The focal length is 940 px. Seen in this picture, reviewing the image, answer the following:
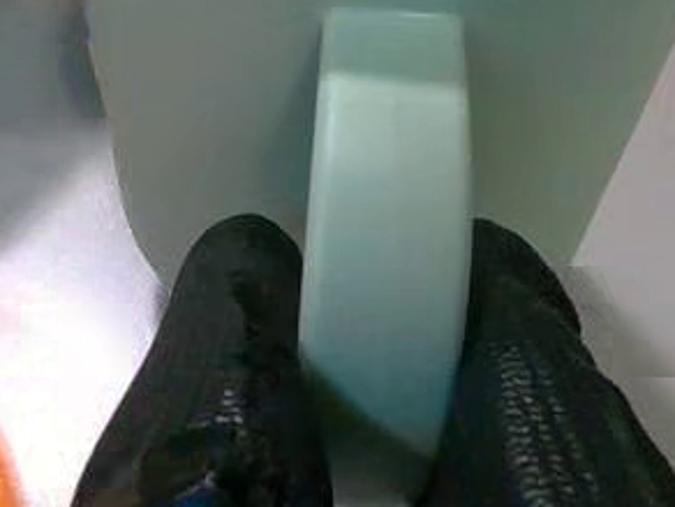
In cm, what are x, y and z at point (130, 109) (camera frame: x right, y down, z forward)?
(-2.8, -1.9, 12.3)

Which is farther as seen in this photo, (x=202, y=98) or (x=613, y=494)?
(x=202, y=98)

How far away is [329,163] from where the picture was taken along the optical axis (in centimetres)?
7.2

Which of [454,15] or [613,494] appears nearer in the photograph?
[613,494]

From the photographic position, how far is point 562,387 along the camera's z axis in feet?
0.22

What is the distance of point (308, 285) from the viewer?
2.77 inches

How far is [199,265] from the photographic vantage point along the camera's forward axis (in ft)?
0.28

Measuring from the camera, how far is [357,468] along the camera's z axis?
0.07m

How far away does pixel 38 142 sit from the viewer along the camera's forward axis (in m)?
0.19

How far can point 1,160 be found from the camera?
18.8cm

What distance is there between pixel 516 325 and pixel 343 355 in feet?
0.04

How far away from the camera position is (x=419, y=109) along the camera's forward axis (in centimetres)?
7.5

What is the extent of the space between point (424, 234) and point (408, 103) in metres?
0.01

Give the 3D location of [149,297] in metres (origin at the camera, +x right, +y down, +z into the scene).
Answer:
(-0.035, 0.008, 0.172)

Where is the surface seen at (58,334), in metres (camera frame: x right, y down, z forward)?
(-0.050, 0.014, 0.165)

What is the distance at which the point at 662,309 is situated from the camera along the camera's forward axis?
0.594 ft

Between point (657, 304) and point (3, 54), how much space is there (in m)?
0.15

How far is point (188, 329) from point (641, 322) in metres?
0.13

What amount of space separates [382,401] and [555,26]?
4.0 centimetres
